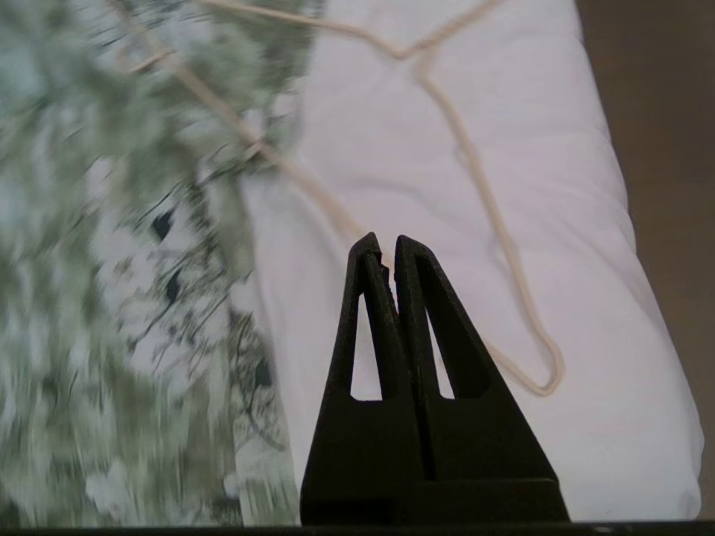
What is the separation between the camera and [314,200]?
0.316 m

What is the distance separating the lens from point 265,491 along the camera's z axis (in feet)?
1.013

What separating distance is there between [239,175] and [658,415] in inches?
12.06

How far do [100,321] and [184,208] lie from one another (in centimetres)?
10.1

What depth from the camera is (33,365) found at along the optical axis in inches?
13.31

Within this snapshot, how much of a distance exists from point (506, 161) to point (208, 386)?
247mm

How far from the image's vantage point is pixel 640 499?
0.900 ft

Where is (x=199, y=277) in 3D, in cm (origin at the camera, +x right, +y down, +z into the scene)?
(-11.0, 0.6, 32.9)

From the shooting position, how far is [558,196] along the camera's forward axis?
0.305 meters

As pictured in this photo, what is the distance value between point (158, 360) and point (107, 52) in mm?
224

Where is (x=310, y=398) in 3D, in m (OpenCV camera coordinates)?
(-0.032, 0.087, 0.316)

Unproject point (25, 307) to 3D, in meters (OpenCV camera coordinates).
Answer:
(-0.244, 0.029, 0.342)

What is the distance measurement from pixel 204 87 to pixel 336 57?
0.092 meters

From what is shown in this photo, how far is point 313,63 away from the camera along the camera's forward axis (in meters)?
0.321

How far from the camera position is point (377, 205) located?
1.016ft

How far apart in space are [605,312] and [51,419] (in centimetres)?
38.2

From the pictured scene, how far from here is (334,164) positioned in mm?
315

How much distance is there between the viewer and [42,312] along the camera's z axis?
34.0 cm
